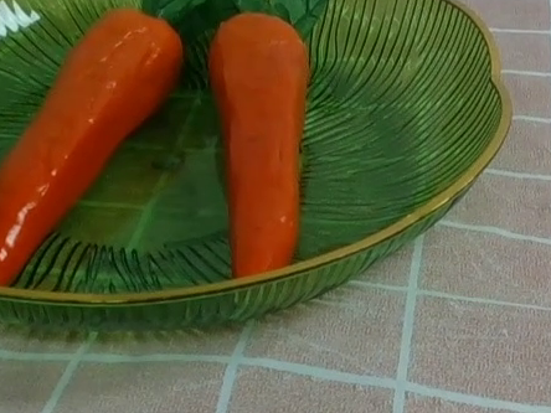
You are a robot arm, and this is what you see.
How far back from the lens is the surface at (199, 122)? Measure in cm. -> 44.8cm
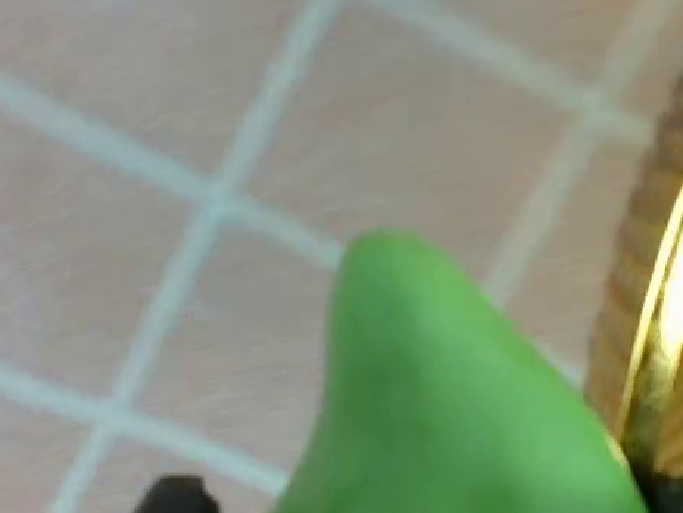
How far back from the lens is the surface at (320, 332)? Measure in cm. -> 21.2cm
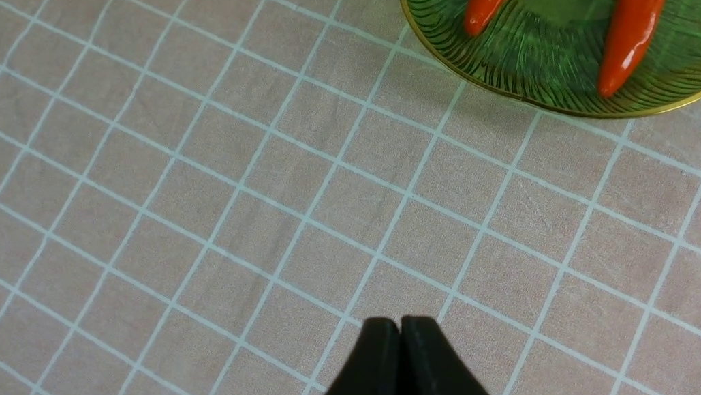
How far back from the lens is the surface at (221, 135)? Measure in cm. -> 39.6cm
